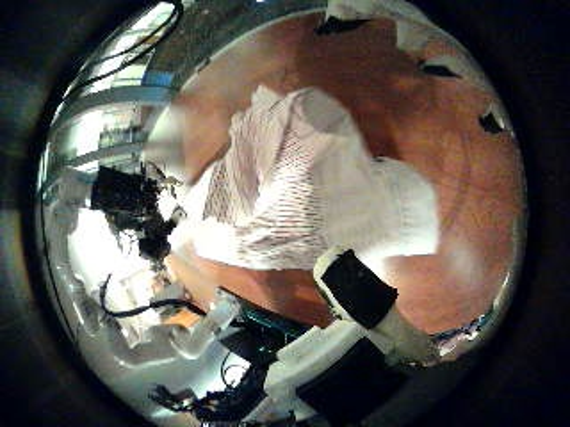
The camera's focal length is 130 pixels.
1. Which is the far one, point (385, 175) or point (323, 319)? Answer in JSON.
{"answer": "point (323, 319)"}
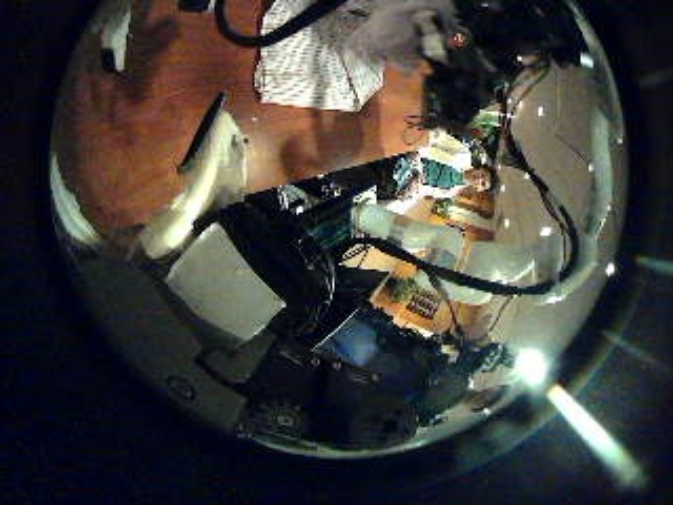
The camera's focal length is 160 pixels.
2. Which is the far one, point (444, 144) or point (461, 224)? Answer in JSON.
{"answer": "point (461, 224)"}
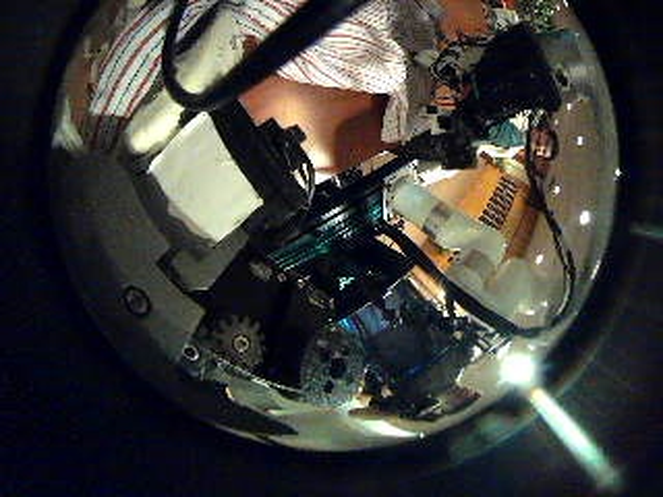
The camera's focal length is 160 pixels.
3. Which is the far one, point (322, 71) or point (394, 63)? Answer in JSON.
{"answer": "point (394, 63)"}
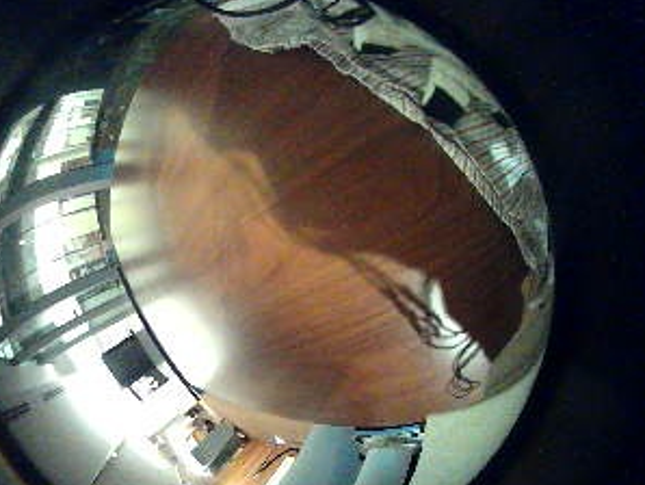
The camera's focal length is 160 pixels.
4. Which is the far one, point (143, 154) or point (345, 304)? Answer in JSON.
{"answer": "point (143, 154)"}
